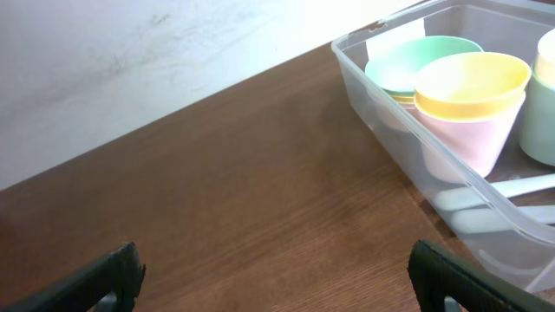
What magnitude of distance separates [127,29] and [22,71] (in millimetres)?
208

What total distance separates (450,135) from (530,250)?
9.6 cm

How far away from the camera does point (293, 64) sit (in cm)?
59.4

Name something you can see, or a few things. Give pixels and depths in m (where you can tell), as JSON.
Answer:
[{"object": "brown wooden table", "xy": [244, 191], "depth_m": 0.365}, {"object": "pale green cup", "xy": [542, 113], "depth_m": 0.222}, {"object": "white wall", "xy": [131, 52], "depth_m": 0.539}, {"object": "teal bowl", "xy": [408, 61], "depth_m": 0.364}, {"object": "clear container", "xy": [390, 117]}, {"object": "white label", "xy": [395, 37], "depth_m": 0.369}]

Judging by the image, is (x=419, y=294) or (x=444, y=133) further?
(x=444, y=133)

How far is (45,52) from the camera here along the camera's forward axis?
0.507m

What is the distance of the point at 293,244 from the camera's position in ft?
0.935

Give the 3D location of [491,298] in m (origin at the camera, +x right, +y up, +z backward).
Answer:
(0.047, -0.031, -0.061)

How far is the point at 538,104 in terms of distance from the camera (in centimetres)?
22.1

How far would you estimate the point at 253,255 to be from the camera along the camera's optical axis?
291 millimetres

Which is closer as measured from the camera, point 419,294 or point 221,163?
point 419,294

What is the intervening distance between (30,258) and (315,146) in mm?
446

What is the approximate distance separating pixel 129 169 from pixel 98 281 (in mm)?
484

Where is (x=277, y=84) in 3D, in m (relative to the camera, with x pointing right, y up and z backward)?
(-0.002, 0.141, -0.552)

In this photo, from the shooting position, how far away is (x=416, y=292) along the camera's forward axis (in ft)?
0.303

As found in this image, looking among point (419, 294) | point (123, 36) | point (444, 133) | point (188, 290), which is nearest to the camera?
point (419, 294)

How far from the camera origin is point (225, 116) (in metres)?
0.527

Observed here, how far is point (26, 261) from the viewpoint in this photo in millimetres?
408
